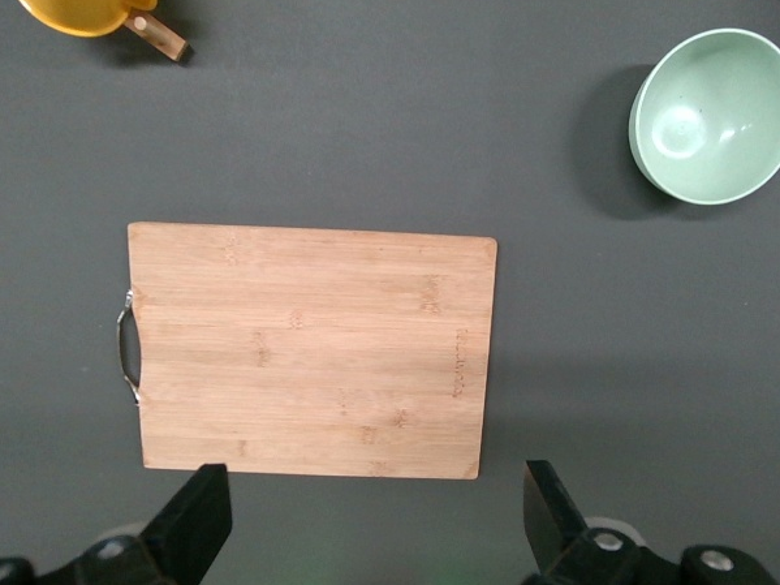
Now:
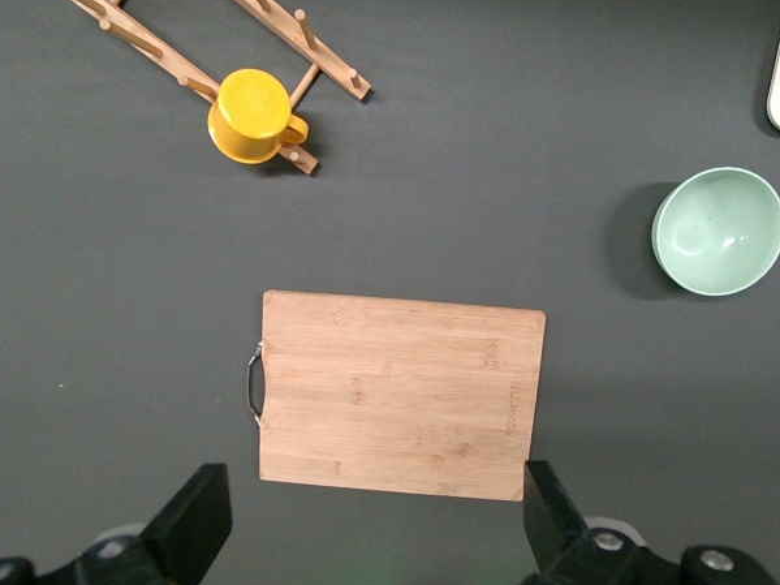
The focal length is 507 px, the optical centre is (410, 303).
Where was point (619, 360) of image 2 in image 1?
[591, 298]
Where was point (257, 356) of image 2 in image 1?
[127, 309]
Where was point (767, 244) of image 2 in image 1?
[777, 135]
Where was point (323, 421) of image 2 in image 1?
[219, 390]
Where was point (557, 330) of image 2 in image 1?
[513, 261]
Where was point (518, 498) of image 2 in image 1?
[472, 475]
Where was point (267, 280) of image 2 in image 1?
[133, 209]
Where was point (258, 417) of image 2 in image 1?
[136, 388]
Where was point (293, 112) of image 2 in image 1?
out of view
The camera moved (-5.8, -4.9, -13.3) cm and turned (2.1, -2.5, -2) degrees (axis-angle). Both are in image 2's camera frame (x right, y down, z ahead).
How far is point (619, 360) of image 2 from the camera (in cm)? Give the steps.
Match in image 1: (591, 298)
Lens distortion: small
Corrected for the turn = (591, 298) rotated by (-2.1, 2.5, 2) degrees = (616, 323)
Shift in y = 323 − 360 = -37 px
Pixels from centre = 323 − 303 = 20 px
Depth = (focal length × move down − pixels from centre × move ahead) / shift = (507 × (-4.9) − 20 × (-13.3)) / (-37) = (-2484.3 − (-266)) / (-37) = -2218.3 / (-37) = 60.0 cm
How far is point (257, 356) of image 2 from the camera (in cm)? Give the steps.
Match in image 1: (127, 309)
Lens distortion: small
Corrected for the turn = (127, 309) rotated by (-2.1, 2.5, 2) degrees = (155, 318)
Shift in x = 155 − 257 = -102 px
Pixels from centre = 155 − 410 = -255 px
Depth = (focal length × move right − pixels from centre × move ahead) / shift = (507 × (-5.8) − (-255) × (-13.3)) / (-102) = (-2940.6 − 3391.5) / (-102) = -6332.1 / (-102) = 62.1 cm
